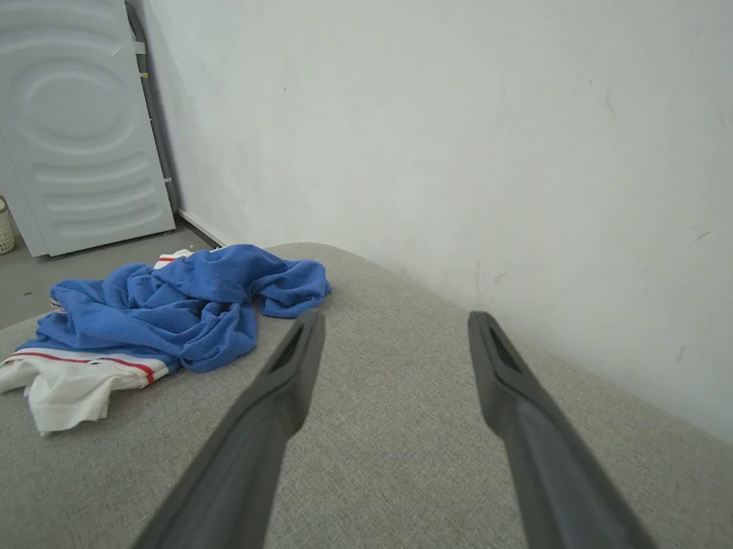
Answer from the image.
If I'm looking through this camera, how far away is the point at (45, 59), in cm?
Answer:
114.0 centimetres
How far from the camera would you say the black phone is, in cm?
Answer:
not in this picture
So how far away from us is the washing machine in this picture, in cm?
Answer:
123.1 centimetres
